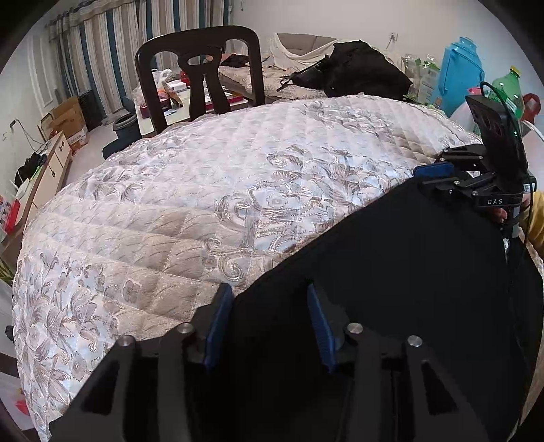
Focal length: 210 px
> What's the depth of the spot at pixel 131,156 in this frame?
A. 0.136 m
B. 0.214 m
B
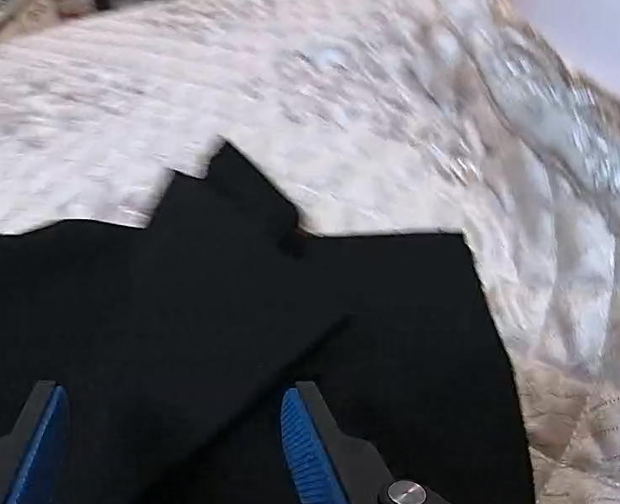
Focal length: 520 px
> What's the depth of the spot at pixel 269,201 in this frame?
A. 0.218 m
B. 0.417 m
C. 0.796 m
A
